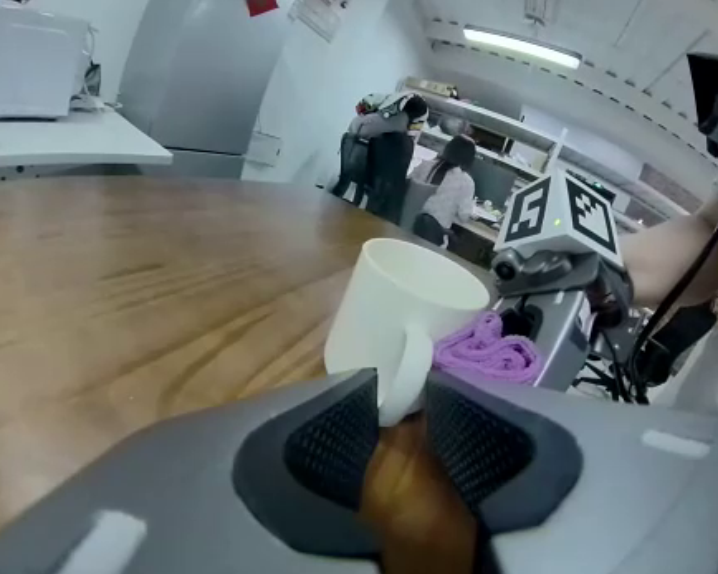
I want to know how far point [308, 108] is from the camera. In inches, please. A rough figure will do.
70 in
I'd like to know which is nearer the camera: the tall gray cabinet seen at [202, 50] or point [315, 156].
the tall gray cabinet seen at [202, 50]
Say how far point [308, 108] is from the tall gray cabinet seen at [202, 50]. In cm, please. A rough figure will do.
126 cm
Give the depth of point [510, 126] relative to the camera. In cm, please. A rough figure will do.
223 cm
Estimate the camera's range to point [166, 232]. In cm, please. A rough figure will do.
27 cm
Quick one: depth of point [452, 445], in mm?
96 mm
